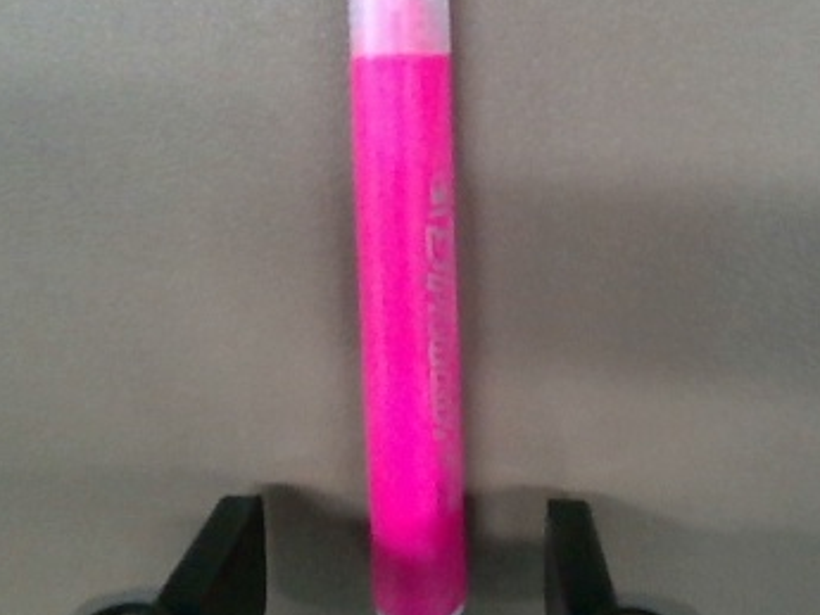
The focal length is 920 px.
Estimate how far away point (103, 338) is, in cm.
15.8
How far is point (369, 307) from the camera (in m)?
0.143
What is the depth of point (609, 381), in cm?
15.5
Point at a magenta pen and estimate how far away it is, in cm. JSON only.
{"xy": [412, 333], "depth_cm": 14.1}
